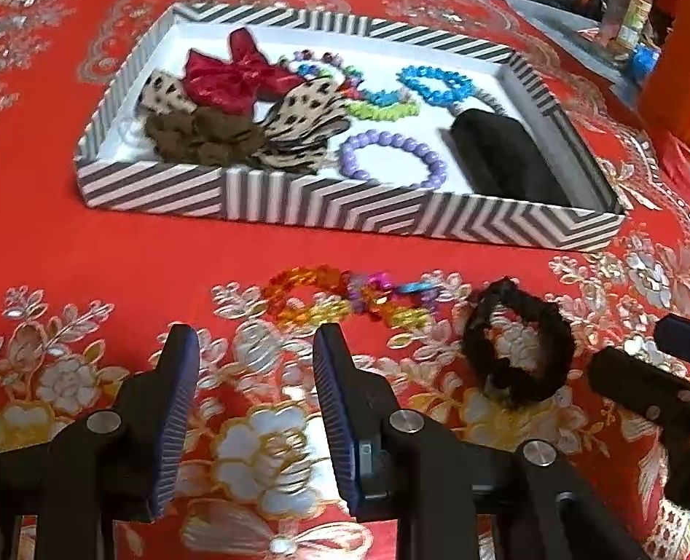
From the camera, how far is pixel column 252, row 363? Use metres. Just the number.
0.190
Looking at this photo, what's the depth of pixel column 100, row 285? Use metres. Just the number.
0.195
Work out how far pixel column 22, row 240 is from the camera's viewpoint. Use metres. Just the number.
0.197
What's the camera depth reading for pixel column 532, row 422? Use metres. Just the number.
0.198
Which one is closer up, pixel column 213, row 355 or pixel column 598, row 199?
pixel column 213, row 355
